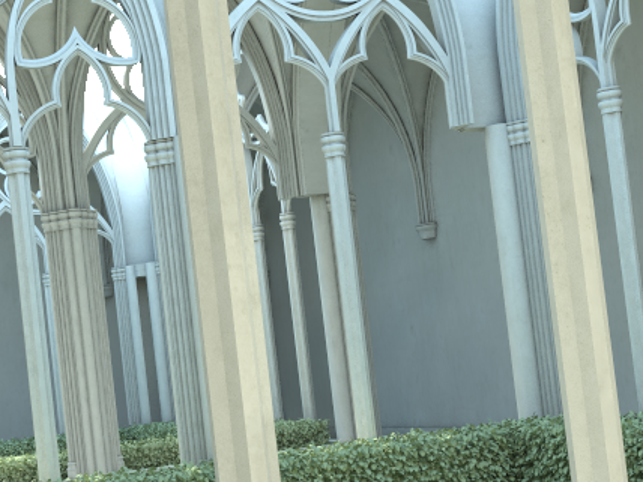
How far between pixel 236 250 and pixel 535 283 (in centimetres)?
1068

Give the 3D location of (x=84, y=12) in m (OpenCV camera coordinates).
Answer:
(-3.04, -2.94, 17.11)

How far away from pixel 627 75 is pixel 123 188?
36.2 feet

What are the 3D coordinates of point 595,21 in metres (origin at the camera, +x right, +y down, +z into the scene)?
(2.64, -2.12, 13.41)

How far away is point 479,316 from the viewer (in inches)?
927

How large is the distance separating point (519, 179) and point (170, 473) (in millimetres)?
5157

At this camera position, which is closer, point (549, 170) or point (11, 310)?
point (549, 170)

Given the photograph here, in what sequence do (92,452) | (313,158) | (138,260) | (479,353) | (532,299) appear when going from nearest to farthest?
(532,299), (92,452), (313,158), (479,353), (138,260)

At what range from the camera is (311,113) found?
1870 centimetres

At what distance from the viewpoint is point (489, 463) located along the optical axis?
1290 centimetres

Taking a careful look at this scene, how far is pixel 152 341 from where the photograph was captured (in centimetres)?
2651

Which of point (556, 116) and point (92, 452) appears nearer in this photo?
point (556, 116)

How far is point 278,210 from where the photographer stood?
31.2m

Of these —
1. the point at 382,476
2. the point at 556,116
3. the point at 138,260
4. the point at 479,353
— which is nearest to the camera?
the point at 556,116

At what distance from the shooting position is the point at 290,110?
1870cm

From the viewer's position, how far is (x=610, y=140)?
13.3 metres

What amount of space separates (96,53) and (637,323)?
19.1ft

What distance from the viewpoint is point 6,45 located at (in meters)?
12.5

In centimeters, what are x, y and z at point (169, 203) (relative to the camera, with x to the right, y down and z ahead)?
(-149, -37, 1296)

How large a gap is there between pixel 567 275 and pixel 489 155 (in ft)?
33.4

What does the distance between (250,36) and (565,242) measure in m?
14.5

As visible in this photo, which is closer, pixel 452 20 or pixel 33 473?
pixel 452 20

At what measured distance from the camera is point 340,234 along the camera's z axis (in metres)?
13.8
